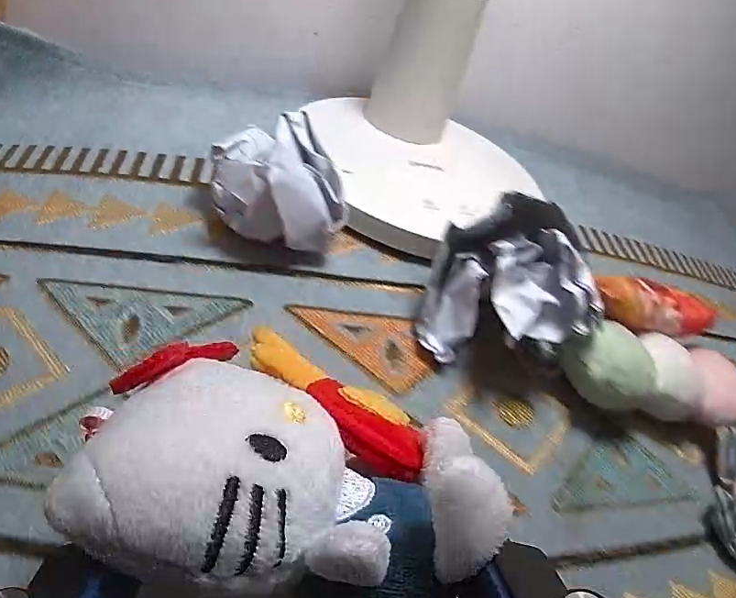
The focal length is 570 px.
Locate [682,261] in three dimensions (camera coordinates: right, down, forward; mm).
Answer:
(235, -32, 374)

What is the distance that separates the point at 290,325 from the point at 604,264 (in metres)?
0.211

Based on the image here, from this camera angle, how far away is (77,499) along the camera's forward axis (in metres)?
0.072

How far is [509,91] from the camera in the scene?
387 millimetres

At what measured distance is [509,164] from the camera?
1.127 feet

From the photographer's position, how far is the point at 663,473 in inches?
8.41

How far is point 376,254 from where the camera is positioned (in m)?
0.261

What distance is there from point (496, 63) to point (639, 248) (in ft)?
0.528

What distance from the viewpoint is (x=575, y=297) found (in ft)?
0.650

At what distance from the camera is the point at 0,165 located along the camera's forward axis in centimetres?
23.8

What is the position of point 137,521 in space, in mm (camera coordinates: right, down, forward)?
(-33, 32, 72)

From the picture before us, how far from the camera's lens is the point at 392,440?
113 millimetres

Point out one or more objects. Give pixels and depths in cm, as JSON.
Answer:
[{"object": "white cat plush", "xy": [226, 487], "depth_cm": 7.8}]

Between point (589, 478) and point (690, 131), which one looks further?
point (690, 131)

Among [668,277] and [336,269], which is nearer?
[336,269]

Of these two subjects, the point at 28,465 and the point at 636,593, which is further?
the point at 636,593

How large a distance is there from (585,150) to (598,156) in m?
0.015

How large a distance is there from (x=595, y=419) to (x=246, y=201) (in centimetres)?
17.1
